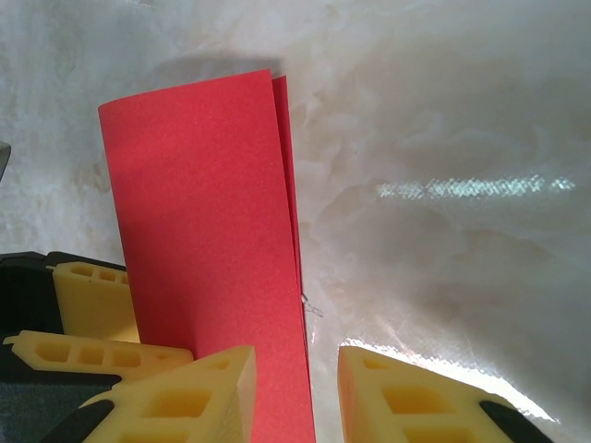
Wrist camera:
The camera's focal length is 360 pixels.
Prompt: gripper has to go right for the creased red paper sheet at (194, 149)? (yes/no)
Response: no

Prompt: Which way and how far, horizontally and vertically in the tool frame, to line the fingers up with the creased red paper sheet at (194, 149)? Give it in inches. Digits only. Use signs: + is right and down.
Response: [-1.5, -1.6]

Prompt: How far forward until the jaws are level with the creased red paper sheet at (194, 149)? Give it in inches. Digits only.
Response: 2.5

